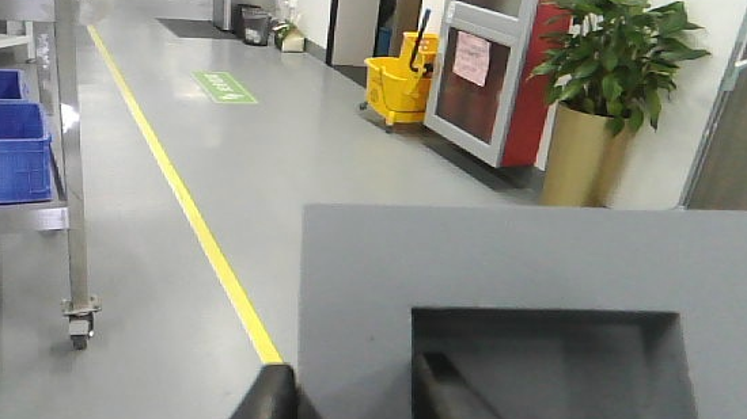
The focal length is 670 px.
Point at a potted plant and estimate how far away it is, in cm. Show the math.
Location: (609, 75)
Endpoints: (532, 71), (660, 108)
Size in pixels = √((660 − 532)² + (108 − 71)²) = 133 px
Actual size ≈ 50.1 cm
Distance from the camera = focal length × actual size ÷ size in pixels = 670 × 50.1 ÷ 133 = 252.4 cm
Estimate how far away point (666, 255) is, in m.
0.131
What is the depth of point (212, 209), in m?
2.674
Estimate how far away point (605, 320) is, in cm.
13.3
